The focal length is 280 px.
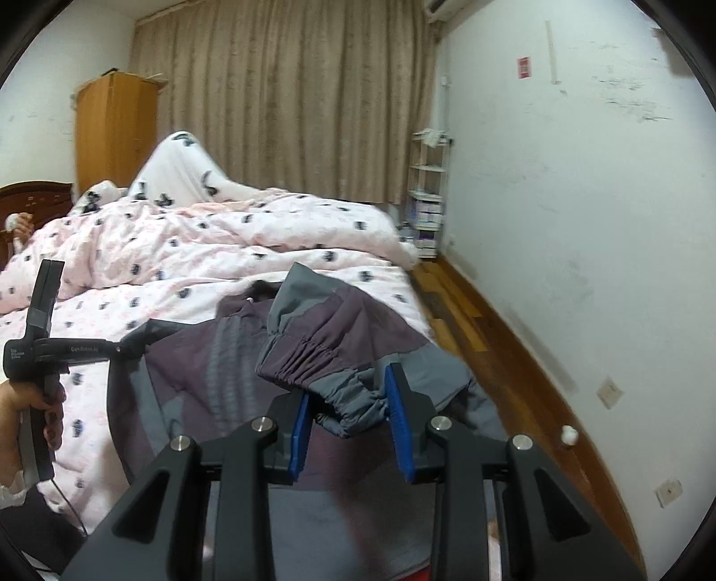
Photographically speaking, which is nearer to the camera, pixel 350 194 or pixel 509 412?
pixel 509 412

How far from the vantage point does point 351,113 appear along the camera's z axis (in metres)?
1.761

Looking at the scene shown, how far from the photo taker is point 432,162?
71.31 inches

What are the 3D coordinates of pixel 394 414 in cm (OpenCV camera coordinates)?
(1.5, 4.0, 9.0)

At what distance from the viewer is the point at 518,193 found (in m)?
1.058

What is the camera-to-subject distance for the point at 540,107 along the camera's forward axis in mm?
746

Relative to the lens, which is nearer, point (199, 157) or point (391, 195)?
point (199, 157)

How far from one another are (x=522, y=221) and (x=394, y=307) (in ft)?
3.161

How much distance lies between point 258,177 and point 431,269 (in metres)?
1.540

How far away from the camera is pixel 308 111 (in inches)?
68.66

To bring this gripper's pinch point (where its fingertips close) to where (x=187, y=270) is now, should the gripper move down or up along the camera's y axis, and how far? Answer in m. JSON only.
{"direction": "up", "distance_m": 0.113}

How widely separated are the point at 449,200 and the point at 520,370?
1308 mm

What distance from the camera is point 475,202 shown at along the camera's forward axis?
1.481 metres

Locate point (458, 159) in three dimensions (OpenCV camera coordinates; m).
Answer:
(0.742, -0.979, 1.618)

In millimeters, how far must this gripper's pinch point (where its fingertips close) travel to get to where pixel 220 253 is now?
605

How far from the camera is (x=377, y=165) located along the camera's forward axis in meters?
1.953

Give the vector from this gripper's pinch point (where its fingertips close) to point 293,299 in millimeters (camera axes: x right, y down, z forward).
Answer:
(-32, -37, 19)

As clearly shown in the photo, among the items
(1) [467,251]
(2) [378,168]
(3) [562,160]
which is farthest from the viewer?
(2) [378,168]

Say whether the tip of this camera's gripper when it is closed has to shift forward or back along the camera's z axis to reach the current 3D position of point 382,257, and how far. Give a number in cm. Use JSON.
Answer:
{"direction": "forward", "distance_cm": 60.4}

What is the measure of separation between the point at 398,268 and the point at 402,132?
1640 mm

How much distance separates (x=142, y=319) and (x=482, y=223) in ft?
5.345

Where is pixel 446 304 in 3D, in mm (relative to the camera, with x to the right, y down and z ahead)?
(577, 22, 1599)

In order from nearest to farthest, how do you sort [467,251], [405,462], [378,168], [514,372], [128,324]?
[405,462]
[128,324]
[514,372]
[467,251]
[378,168]

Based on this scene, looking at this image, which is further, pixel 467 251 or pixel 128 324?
pixel 467 251

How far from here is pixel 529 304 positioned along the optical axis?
106.3 cm

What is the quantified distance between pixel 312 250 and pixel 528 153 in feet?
3.538

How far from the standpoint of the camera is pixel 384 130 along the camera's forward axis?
181.4cm
